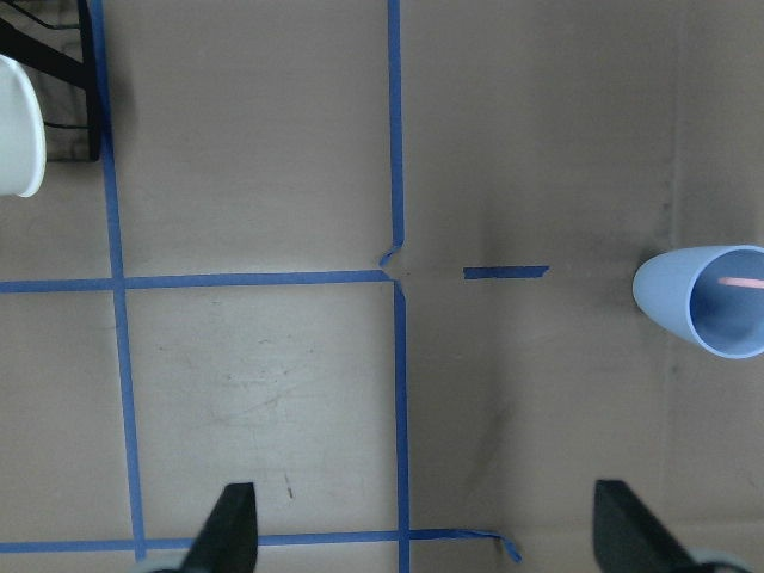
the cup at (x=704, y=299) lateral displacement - 257 millimetres right
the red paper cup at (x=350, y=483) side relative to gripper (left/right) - not in the image
